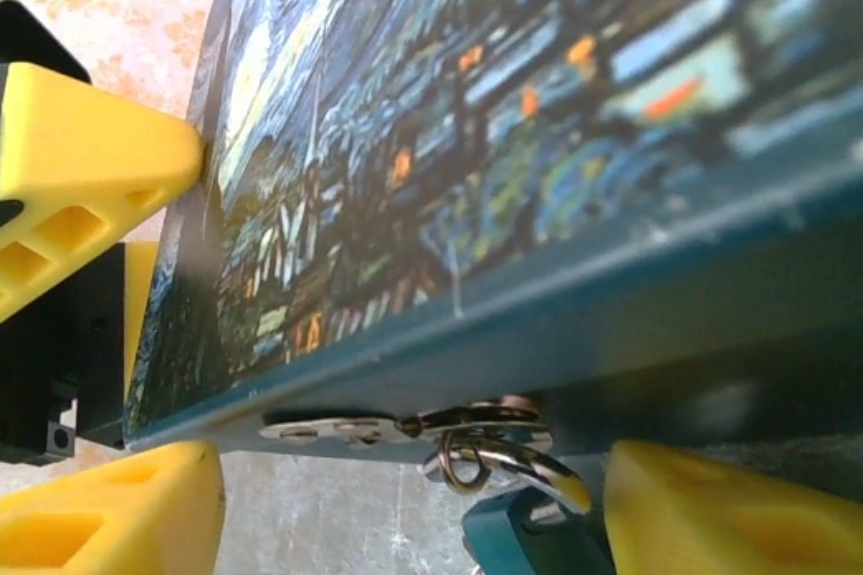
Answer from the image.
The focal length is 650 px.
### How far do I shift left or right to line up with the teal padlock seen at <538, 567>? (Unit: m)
right: 0.020m

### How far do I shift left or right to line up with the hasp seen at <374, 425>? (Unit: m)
left: 0.005m

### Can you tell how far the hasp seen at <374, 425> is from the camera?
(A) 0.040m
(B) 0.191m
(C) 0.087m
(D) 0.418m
(C)

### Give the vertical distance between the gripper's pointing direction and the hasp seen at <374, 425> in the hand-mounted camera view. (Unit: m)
up: 0.011m

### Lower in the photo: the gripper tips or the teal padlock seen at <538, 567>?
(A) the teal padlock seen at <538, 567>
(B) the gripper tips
(A)

